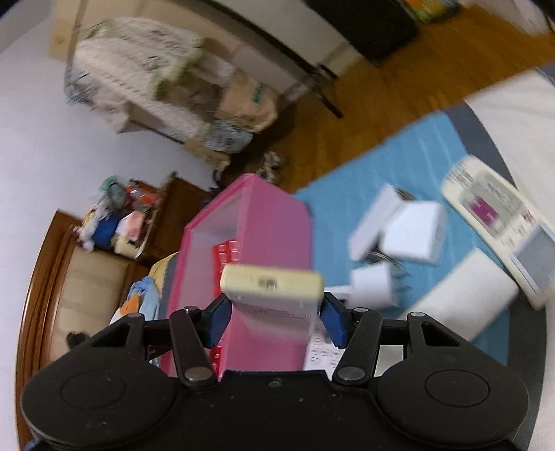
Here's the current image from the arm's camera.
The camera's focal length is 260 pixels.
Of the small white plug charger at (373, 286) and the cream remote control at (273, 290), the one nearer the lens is the cream remote control.
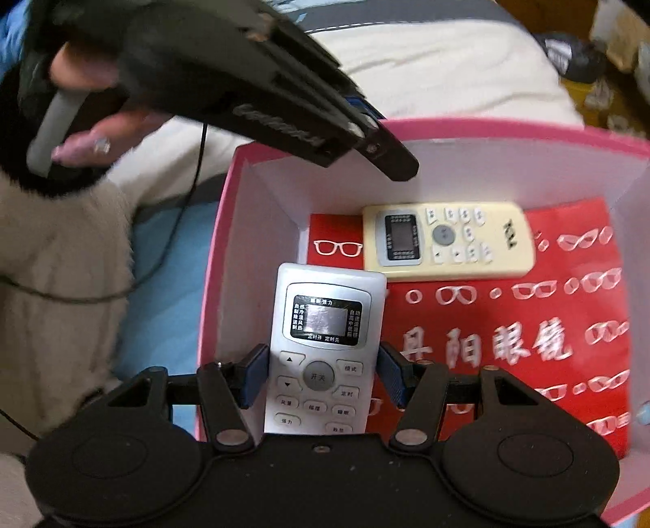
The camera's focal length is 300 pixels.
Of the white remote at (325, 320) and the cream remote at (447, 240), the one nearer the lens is the white remote.
